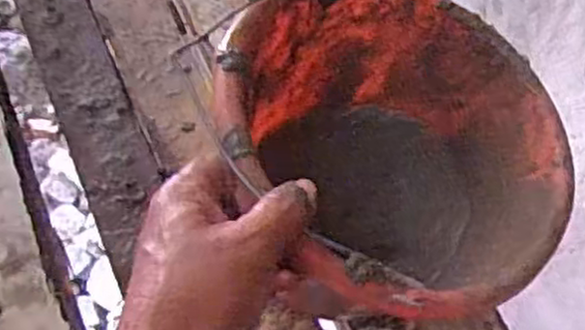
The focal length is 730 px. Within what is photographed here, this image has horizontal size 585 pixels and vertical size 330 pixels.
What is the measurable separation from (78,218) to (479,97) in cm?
35.0

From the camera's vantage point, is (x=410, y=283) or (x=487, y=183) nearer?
(x=410, y=283)

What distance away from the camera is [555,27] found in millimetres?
1102

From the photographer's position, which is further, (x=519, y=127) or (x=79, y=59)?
(x=79, y=59)

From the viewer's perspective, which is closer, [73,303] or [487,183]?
[487,183]

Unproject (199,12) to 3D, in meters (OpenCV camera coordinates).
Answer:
(-0.089, -0.150, 0.728)

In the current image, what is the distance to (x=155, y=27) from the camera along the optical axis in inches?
28.89

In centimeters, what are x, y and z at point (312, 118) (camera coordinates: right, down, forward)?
(1.7, -3.7, 59.0)

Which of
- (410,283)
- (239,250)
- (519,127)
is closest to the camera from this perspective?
(239,250)

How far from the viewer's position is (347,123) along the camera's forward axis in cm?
58.3

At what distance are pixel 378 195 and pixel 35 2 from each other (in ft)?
1.38

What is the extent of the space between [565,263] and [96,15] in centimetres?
93.5

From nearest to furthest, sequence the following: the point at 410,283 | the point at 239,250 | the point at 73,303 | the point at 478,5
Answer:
the point at 239,250 < the point at 410,283 < the point at 73,303 < the point at 478,5

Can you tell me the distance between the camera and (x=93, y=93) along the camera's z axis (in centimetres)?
71.6

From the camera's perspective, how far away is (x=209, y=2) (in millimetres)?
734

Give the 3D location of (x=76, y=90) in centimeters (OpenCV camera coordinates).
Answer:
(-20.2, -7.1, 71.9)

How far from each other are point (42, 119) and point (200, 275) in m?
0.42

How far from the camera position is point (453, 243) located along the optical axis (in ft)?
1.76

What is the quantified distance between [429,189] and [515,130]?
83 mm

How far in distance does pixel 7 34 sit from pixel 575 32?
0.77m

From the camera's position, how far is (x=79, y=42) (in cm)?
74.6

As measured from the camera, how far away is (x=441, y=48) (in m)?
0.54

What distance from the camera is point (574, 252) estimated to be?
1.26 metres
